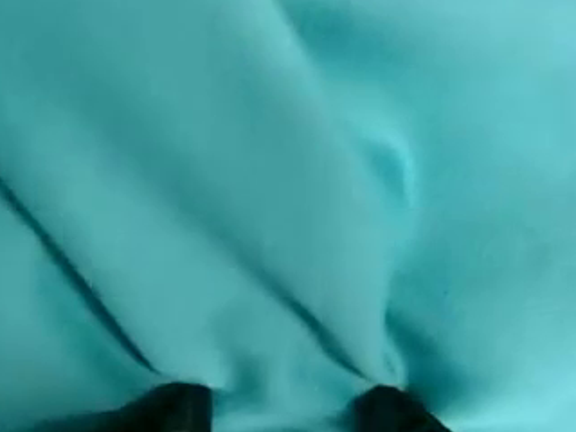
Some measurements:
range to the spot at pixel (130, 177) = 114 millimeters
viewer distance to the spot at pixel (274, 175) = 114 millimeters
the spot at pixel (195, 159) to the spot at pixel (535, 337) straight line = 56 millimeters
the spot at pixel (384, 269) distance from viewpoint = 120 millimeters
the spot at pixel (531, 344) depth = 121 millimeters
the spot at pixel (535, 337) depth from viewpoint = 121 millimeters
